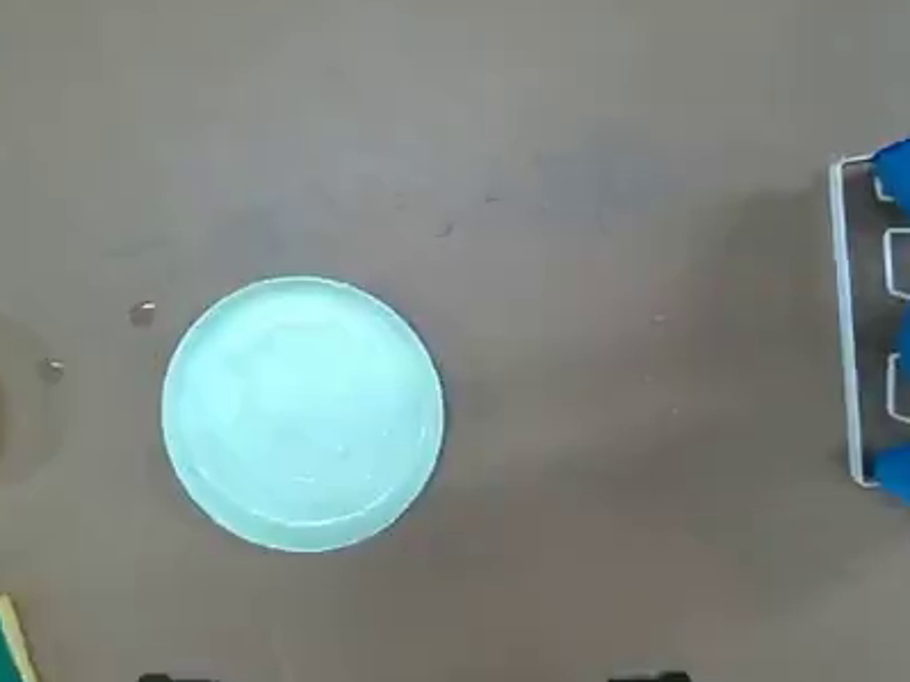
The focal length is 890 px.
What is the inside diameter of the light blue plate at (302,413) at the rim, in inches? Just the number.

7

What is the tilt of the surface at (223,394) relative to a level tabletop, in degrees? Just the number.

7

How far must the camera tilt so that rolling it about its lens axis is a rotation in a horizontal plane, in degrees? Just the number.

6

